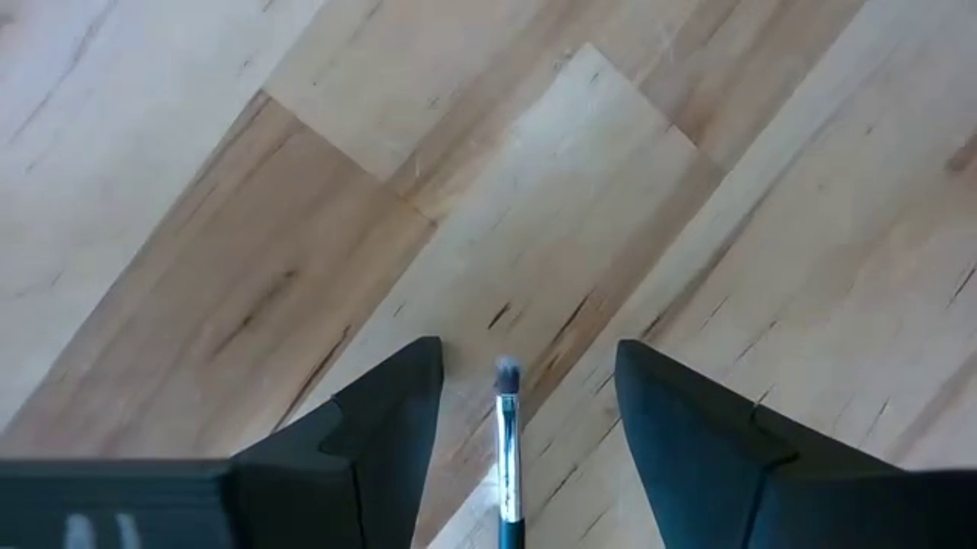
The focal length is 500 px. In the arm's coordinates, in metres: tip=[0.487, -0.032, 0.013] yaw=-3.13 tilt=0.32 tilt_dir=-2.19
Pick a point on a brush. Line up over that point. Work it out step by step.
Brush: at (506, 450)
Where the gripper would land: (536, 364)
Offset right in the image ≈ -0.007 m
Offset up in the image ≈ -0.021 m
Image right, in the arm's axes = (cos(yaw), sin(yaw)) = (cos(-3.13), sin(-3.13)) = (-1.000, -0.012)
Image up, in the arm's axes = (-sin(yaw), cos(yaw)) = (0.012, -1.000)
Move = offset right · image right + offset up · image up = -0.007 · (-1.000, -0.012) + (-0.021) · (0.012, -1.000) = (0.007, 0.021) m
Target = tip + move = (0.487, -0.032) + (0.007, 0.021) = (0.494, -0.011) m
Length of the move = √(0.007² + 0.021²) = 0.022 m
Lined up before moving (within 0.02 m)? 0.022 ≥ 0.02, so no
